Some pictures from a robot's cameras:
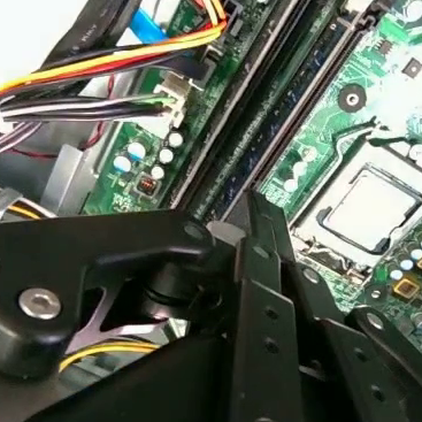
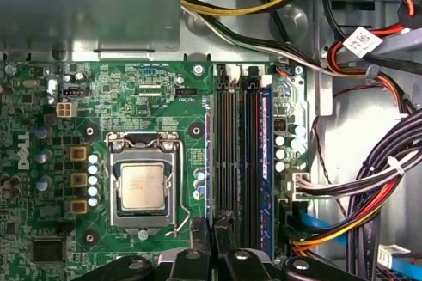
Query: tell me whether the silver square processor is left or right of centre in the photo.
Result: left
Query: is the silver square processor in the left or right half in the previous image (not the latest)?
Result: right
